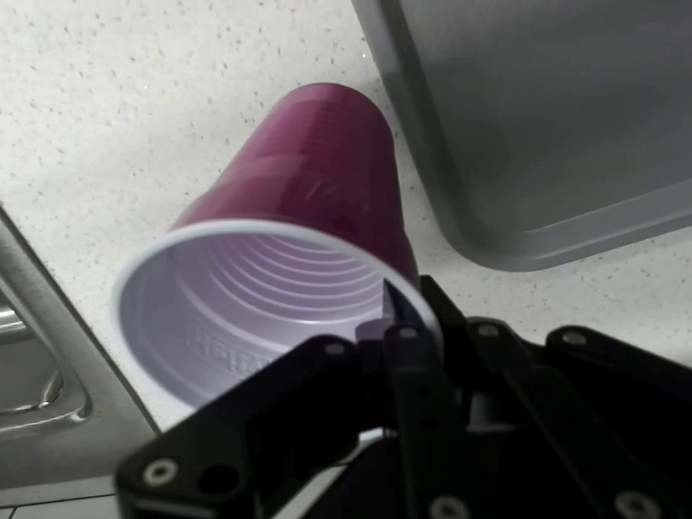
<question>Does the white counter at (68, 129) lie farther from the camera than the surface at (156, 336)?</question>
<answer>Yes</answer>
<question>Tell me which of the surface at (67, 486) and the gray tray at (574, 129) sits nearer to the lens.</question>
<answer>The gray tray at (574, 129)</answer>
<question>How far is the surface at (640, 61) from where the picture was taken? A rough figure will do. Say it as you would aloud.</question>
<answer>Twenty-eight centimetres</answer>
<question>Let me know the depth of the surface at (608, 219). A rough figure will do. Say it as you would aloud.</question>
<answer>Thirty-three centimetres</answer>
